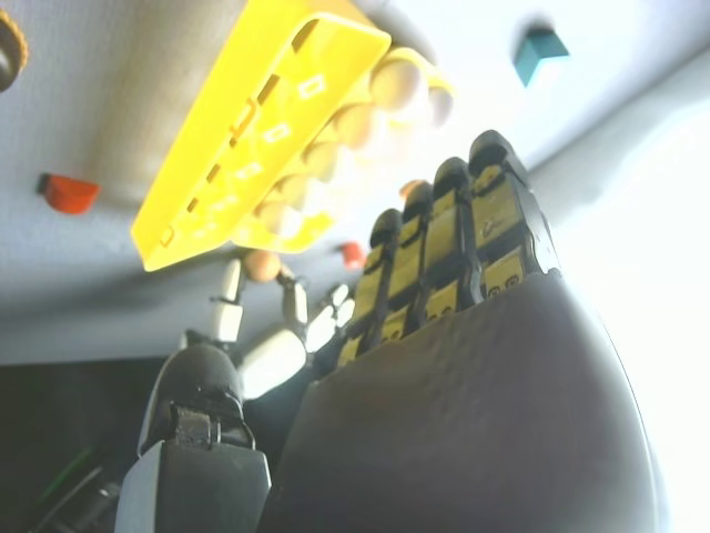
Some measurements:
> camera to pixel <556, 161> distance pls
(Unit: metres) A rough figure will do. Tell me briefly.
Approximately 0.54 m.
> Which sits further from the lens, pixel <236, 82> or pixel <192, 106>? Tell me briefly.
Pixel <192, 106>, I'd say.
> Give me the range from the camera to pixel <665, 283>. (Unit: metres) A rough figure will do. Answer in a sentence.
The depth is 0.49 m.
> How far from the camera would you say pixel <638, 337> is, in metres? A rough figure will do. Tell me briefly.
Maybe 0.51 m.
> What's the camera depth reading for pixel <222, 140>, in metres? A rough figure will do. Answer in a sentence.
That's 0.21 m.
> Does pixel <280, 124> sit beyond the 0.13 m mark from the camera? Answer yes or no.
Yes
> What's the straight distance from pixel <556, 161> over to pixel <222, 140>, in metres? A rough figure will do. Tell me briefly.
Estimated: 0.50 m.
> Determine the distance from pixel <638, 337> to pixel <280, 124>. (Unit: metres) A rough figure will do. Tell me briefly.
roughly 0.54 m
